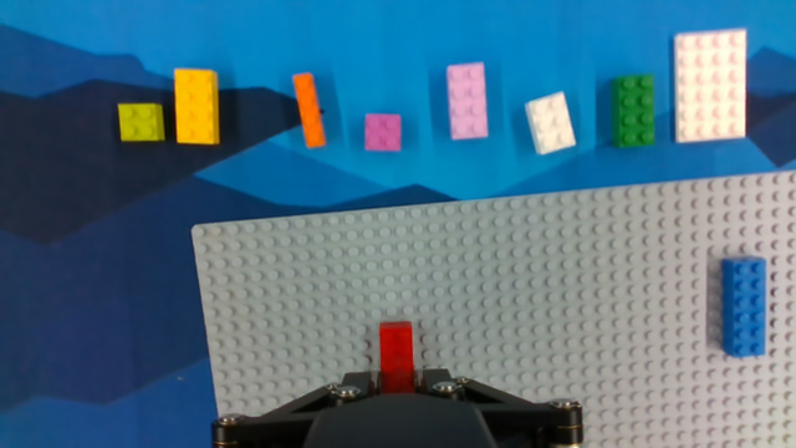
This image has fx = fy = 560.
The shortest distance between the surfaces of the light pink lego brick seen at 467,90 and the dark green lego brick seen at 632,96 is 6 centimeters.
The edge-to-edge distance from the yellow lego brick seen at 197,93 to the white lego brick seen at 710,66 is 21 centimeters.
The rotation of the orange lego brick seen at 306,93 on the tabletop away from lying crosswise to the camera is 80°.
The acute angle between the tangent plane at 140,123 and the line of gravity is 85°.
